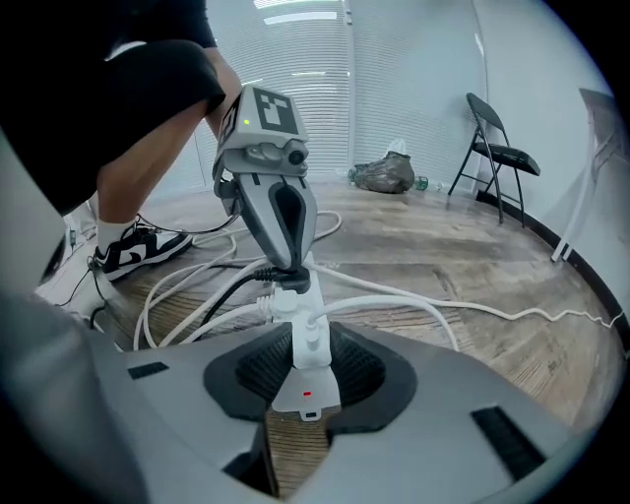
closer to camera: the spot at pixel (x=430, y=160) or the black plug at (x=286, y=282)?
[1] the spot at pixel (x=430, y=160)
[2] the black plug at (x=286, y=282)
2
